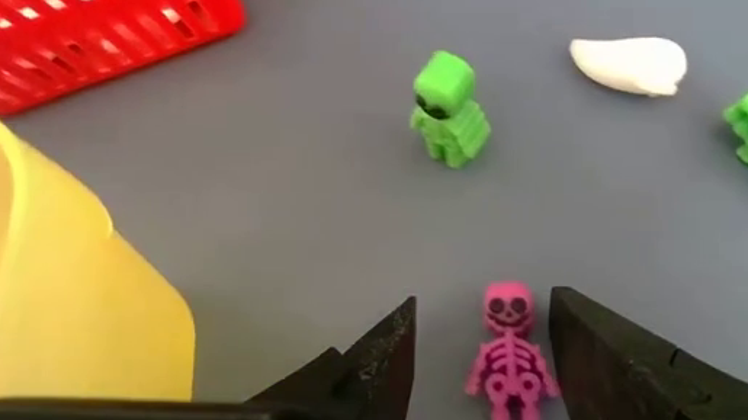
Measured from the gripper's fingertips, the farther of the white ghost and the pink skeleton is the white ghost.
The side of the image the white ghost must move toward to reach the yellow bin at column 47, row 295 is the left.
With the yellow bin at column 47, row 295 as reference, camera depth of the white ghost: farther.
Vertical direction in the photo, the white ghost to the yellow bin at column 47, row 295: down.
